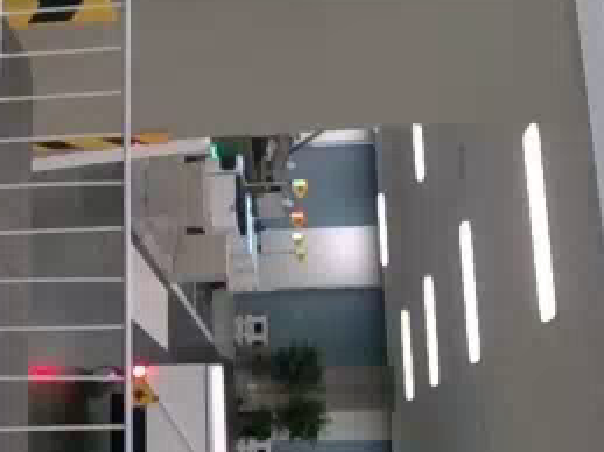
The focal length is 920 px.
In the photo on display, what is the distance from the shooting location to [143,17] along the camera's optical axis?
5.771 ft

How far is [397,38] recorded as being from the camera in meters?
1.918

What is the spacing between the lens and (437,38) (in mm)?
1933

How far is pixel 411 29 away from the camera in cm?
189.0

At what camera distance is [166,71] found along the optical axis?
1978 millimetres

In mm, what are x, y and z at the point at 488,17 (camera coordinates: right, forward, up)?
(348, 1864, 400)

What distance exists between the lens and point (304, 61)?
1.991m

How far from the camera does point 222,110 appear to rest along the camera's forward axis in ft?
7.248

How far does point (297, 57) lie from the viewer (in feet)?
6.443

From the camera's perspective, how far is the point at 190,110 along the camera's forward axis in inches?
86.48
